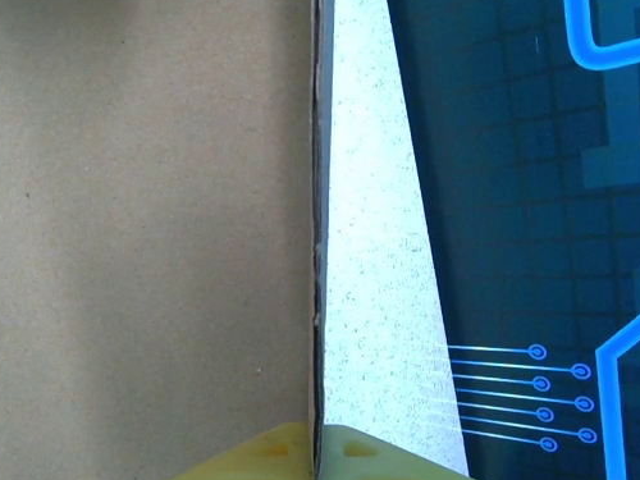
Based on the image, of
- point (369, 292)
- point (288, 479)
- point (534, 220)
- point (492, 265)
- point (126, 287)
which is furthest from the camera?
point (492, 265)

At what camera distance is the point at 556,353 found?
0.50m

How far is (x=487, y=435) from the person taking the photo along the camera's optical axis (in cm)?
57.1

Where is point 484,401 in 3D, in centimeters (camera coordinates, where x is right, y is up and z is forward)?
(18.6, -18.3, 56.1)

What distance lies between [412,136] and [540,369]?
0.897ft

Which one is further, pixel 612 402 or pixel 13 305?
pixel 612 402

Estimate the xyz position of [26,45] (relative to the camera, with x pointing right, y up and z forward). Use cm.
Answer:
(-9.7, 6.4, 16.5)

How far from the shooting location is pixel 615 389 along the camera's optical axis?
0.48 m

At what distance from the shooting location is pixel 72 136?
0.16 metres

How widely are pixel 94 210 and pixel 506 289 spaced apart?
1.456ft

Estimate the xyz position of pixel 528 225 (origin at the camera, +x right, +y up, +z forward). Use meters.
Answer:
(0.198, 0.013, 0.480)

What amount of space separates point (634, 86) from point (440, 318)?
0.27 meters

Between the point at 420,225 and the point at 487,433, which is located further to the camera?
the point at 487,433

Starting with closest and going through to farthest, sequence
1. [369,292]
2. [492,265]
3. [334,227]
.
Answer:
[334,227] < [369,292] < [492,265]

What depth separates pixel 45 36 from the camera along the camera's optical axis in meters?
0.16

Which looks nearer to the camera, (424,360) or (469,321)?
(424,360)

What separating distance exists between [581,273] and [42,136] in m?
0.46

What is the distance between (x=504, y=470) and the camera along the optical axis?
570 mm

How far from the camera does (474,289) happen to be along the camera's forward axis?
1.736 feet

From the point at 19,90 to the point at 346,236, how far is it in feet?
0.87

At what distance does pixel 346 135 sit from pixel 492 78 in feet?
0.52

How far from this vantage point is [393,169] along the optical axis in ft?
1.52

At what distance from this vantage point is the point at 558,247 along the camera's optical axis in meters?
0.47
